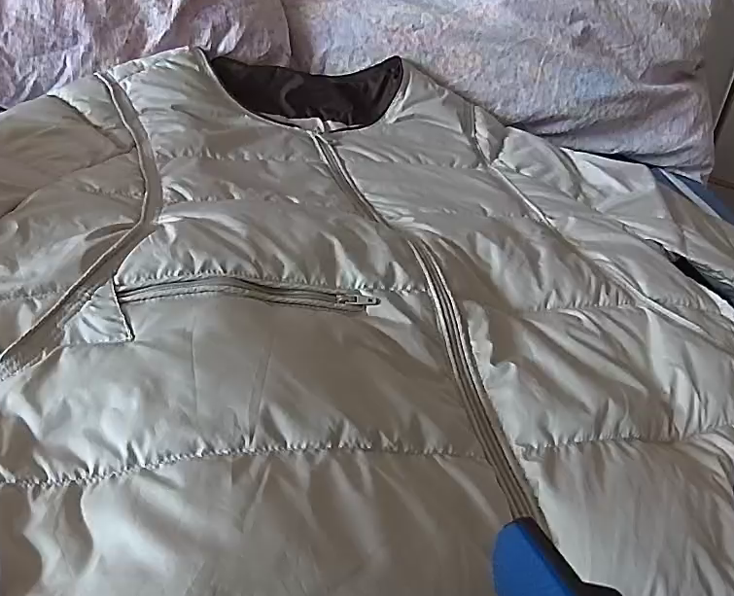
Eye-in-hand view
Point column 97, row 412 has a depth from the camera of 210 mm.
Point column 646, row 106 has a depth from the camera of 658 mm.
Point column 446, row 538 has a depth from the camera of 198 mm.
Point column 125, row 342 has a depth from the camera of 240 mm.
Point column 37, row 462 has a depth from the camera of 195 mm.
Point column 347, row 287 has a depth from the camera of 306 mm.
